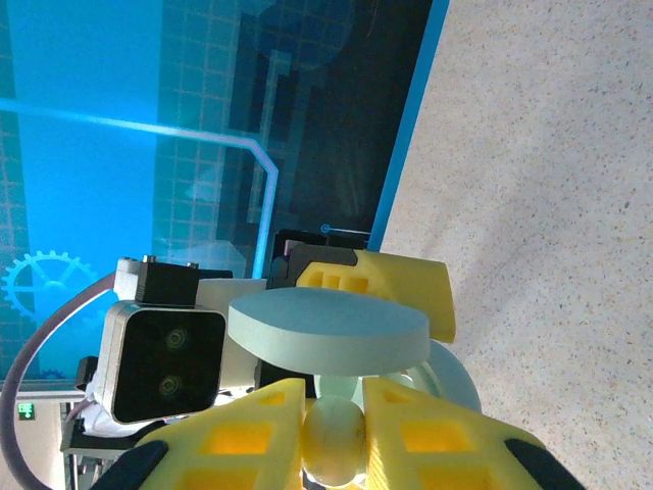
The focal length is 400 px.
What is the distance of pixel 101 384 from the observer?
145 mm

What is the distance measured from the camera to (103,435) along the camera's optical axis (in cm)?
42.1

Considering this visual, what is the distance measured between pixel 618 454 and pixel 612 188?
215 mm

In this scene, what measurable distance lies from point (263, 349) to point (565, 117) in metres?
0.41

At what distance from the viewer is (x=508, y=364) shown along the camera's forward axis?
42.6 centimetres

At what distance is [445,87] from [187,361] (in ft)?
1.86

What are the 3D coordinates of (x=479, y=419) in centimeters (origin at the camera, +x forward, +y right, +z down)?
(6.9, 2.6, 2.9)

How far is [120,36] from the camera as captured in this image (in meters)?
0.58

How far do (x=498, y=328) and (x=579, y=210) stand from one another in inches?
6.06

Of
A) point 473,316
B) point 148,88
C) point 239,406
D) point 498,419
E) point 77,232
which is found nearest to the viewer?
point 239,406

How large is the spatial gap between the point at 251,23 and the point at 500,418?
0.64 metres

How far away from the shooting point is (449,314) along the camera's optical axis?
0.414 feet

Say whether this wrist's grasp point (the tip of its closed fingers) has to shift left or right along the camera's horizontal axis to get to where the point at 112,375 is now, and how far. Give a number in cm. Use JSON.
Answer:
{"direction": "left", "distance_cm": 7.6}

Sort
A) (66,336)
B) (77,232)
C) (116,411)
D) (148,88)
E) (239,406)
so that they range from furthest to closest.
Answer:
(66,336) > (77,232) > (148,88) > (116,411) > (239,406)

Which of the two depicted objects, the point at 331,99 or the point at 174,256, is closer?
the point at 331,99

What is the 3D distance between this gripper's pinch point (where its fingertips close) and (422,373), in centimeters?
2.2

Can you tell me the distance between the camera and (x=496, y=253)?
46.0 centimetres

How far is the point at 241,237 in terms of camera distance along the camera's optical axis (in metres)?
0.76

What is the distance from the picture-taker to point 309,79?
0.67 metres

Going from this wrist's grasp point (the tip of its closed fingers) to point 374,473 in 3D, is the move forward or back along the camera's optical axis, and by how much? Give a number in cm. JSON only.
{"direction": "back", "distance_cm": 2.3}

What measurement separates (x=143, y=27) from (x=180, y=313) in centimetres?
59.2

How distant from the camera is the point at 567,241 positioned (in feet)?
1.22

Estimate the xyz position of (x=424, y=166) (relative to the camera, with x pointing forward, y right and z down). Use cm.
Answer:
(62.6, 15.2, -12.9)

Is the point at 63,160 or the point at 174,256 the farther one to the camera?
the point at 174,256

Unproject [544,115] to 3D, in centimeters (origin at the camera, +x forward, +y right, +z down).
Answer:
(41.0, 22.4, -13.8)

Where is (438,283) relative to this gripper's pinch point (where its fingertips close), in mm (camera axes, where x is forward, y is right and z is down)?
(39, 35, -23)
